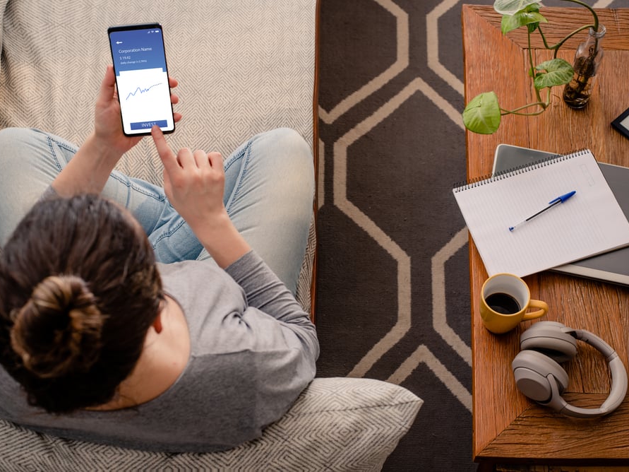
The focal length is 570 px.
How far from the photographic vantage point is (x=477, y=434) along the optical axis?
88cm

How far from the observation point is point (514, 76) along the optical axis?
1.18m

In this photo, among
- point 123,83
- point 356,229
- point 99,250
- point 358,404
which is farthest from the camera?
point 356,229

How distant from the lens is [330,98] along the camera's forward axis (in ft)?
6.03

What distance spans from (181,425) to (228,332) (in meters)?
0.13

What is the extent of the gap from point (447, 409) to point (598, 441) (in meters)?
0.64

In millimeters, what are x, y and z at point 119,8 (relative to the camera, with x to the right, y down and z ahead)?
(-462, -540, 1334)

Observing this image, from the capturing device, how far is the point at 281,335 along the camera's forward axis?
82 cm

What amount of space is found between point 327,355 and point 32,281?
106cm

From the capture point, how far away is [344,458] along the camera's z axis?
761 millimetres

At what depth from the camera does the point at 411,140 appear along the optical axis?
1783 millimetres

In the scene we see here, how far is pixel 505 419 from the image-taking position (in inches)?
34.6

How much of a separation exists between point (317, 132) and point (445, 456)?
86 centimetres

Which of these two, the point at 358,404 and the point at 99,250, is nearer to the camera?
the point at 99,250

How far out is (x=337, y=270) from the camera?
1.62 metres

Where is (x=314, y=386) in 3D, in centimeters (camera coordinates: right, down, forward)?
(0, 22, 83)

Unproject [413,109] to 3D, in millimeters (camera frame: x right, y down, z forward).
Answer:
(317, -407, 1825)

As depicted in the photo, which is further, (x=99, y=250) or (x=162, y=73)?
(x=162, y=73)

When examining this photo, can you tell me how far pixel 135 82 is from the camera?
38.8 inches

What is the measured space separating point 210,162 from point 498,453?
0.63 metres

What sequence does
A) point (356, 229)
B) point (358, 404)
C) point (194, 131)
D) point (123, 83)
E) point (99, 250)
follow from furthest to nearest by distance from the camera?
point (356, 229)
point (194, 131)
point (123, 83)
point (358, 404)
point (99, 250)

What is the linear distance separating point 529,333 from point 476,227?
0.22 m

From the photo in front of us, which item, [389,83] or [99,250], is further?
[389,83]
